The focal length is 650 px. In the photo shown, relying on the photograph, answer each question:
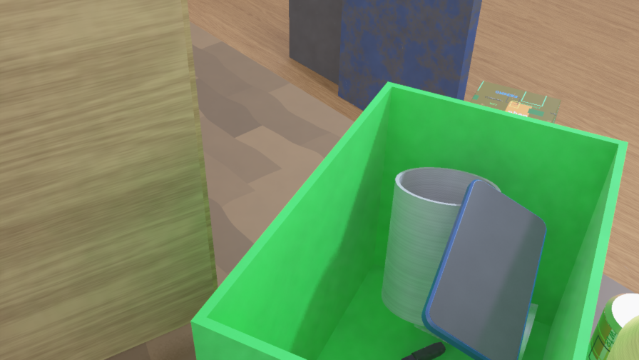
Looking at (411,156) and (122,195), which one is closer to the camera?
(122,195)

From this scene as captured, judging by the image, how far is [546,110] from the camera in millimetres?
574

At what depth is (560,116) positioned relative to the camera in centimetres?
253.5

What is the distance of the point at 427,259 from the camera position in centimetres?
51.4

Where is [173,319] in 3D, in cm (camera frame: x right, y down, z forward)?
(-13.9, 13.3, 62.0)

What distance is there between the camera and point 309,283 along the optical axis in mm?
515

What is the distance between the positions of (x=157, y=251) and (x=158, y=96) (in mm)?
149

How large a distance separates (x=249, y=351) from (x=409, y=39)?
6.427ft

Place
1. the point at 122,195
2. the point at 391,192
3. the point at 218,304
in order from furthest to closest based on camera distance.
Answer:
the point at 391,192 → the point at 122,195 → the point at 218,304

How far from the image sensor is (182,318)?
0.63 metres

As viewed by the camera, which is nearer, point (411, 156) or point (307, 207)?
point (307, 207)

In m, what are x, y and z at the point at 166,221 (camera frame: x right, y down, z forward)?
(-0.129, 0.035, 0.550)

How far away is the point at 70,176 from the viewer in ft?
1.57

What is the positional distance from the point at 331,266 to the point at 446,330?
164mm

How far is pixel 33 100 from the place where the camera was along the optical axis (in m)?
0.43

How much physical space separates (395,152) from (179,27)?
0.24 metres

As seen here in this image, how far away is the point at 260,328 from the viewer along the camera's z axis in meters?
0.44

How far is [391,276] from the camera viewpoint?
54.4cm

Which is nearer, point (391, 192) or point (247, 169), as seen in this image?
point (391, 192)

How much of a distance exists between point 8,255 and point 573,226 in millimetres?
458

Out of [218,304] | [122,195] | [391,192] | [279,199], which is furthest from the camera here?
[279,199]

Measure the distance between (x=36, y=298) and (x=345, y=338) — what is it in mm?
276

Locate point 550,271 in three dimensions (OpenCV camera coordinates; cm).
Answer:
(21.3, 8.4, 60.1)
